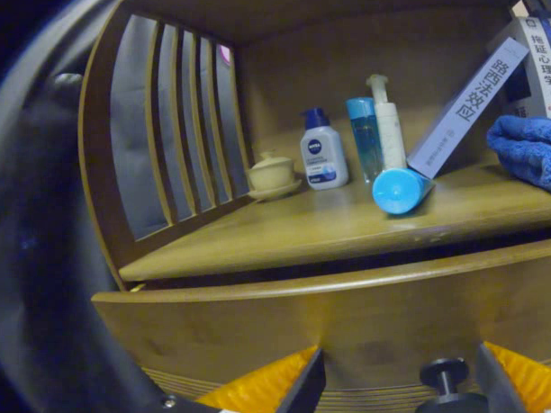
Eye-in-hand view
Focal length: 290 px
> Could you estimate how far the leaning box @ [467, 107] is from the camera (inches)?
Roughly 10.7 in from the viewpoint.
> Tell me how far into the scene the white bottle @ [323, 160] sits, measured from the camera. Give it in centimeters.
About 42.7 cm from the camera.
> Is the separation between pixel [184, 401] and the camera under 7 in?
yes
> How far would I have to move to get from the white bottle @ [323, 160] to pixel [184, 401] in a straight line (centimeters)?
roughly 39.4 cm
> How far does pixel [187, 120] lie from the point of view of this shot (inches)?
The depth is 16.8 in.
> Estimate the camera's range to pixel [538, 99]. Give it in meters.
Pixel [538, 99] sits about 0.236 m away.
